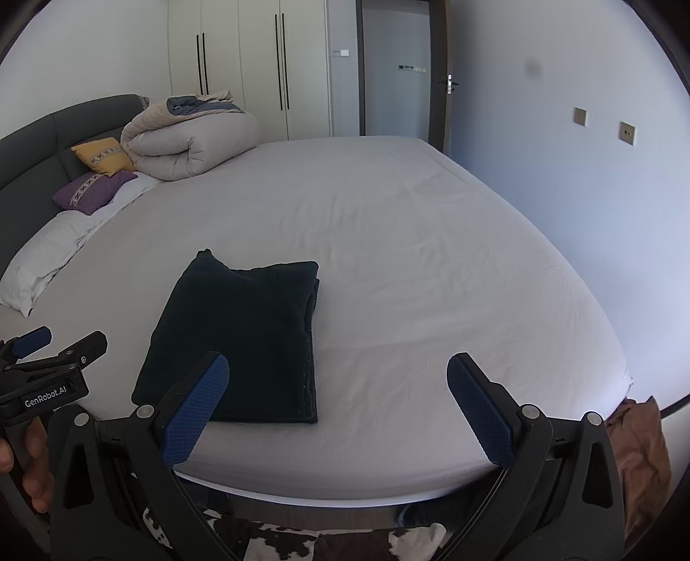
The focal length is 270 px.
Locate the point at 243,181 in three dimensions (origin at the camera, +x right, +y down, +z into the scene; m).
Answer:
(-0.349, -0.365, 0.892)

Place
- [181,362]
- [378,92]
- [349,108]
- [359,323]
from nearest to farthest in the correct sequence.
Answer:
[181,362]
[359,323]
[349,108]
[378,92]

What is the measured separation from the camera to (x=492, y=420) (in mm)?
68

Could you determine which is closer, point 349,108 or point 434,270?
point 434,270

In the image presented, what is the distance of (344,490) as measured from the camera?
200 millimetres

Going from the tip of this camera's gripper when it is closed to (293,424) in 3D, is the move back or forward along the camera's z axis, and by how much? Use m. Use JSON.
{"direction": "forward", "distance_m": 0.123}

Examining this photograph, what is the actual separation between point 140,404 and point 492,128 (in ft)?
7.516

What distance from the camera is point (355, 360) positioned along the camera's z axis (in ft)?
1.037

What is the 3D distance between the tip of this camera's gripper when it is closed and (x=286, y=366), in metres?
0.160

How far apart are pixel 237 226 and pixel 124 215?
2.077 feet

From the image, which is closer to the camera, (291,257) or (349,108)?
(291,257)

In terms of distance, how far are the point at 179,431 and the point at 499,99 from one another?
220.4 cm

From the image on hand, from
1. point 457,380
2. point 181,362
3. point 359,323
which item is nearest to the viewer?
point 457,380

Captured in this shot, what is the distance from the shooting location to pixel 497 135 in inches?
58.21

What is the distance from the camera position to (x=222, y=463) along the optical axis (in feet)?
0.696

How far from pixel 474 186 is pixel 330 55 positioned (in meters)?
2.056

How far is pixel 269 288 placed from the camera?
37.2 centimetres

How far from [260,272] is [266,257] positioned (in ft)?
0.321

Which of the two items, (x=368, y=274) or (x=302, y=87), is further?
(x=302, y=87)

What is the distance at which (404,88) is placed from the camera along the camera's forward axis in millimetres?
2944

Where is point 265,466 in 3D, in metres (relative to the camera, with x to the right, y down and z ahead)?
(-0.074, 0.187, 0.215)

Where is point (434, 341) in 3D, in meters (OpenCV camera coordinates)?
(0.127, 0.079, 0.330)

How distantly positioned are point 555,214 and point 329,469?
1.645 m

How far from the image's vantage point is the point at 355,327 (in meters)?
0.358

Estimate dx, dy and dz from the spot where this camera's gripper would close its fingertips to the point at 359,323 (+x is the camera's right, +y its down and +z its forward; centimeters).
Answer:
(2.7, 2.2, 23.3)

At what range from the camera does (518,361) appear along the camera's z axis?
0.934 ft

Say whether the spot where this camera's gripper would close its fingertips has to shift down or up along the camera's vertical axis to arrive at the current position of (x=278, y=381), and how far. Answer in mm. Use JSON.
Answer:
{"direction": "down", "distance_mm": 68}
